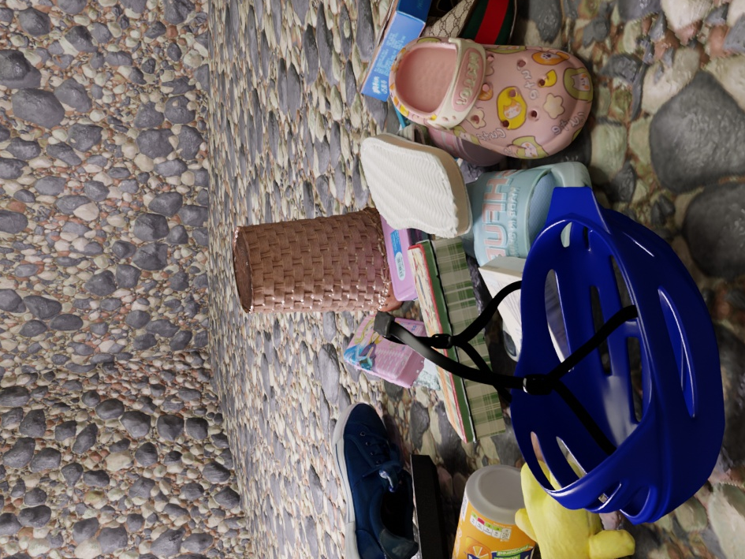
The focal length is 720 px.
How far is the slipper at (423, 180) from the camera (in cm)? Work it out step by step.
Edges: (367, 185), (465, 186)
Actual size across the view: about 10.0 cm
Size in pixels = sqrt((465 - 367)^2 + (186 - 185)^2) = 98 px
Distance = focal length * actual size / size in pixels = 720 * 10.0 / 98 = 73.5 cm
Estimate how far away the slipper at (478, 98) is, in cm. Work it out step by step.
Edges: (388, 88), (591, 109)
Actual size across the view: about 17.2 cm
Size in pixels = sqrt((591 - 388)^2 + (109 - 88)^2) = 204 px
Distance = focal length * actual size / size in pixels = 720 * 17.2 / 204 = 60.7 cm
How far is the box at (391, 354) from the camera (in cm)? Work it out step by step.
Edges: (347, 363), (433, 364)
Actual size across the view: about 11.7 cm
Size in pixels = sqrt((433 - 347)^2 + (364 - 363)^2) = 86 px
Distance = focal length * actual size / size in pixels = 720 * 11.7 / 86 = 98.0 cm
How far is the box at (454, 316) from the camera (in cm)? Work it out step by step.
Edges: (431, 239), (480, 440)
Actual size across the view: about 21.3 cm
Size in pixels = sqrt((480 - 431)^2 + (440 - 239)^2) = 207 px
Distance = focal length * actual size / size in pixels = 720 * 21.3 / 207 = 74.1 cm
